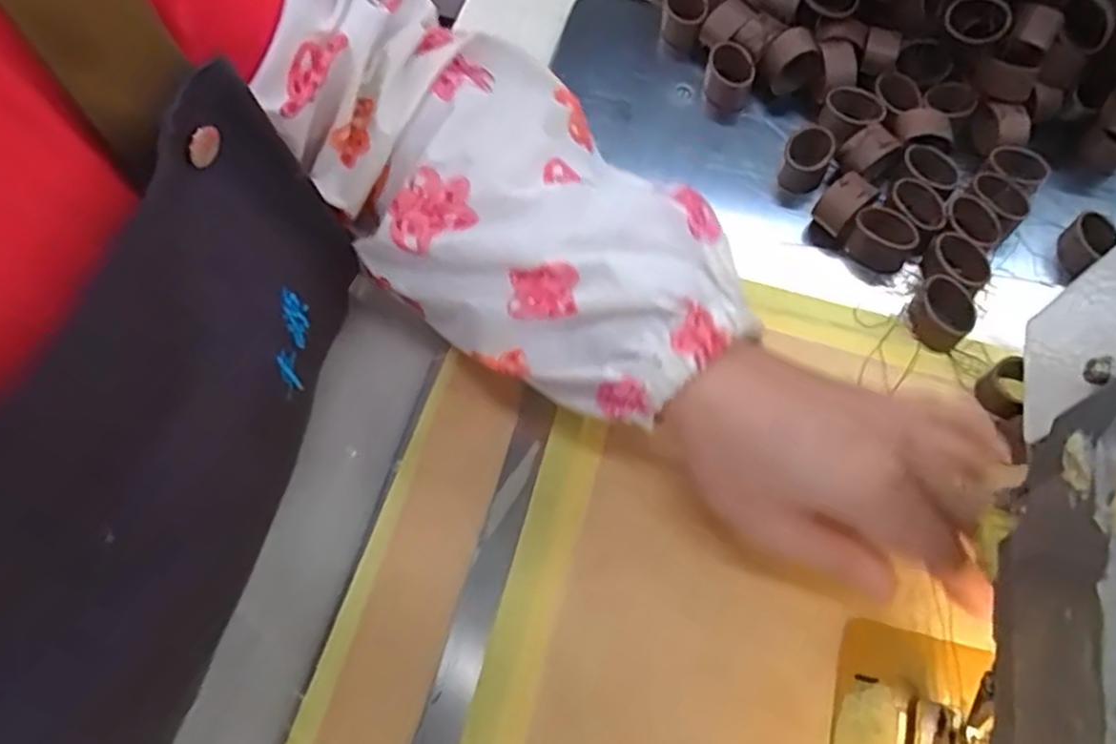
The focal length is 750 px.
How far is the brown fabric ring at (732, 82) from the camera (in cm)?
40.7
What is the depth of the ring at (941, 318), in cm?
35.7
